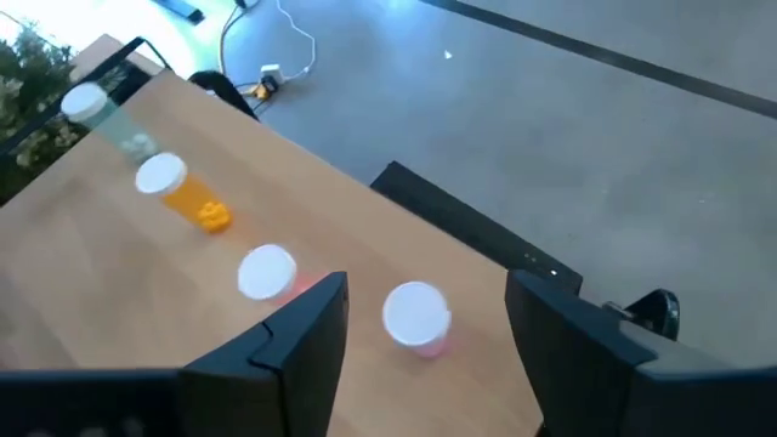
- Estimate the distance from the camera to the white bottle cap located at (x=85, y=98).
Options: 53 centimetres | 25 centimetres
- 25 centimetres
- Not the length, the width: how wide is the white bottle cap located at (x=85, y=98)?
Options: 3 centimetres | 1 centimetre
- 3 centimetres
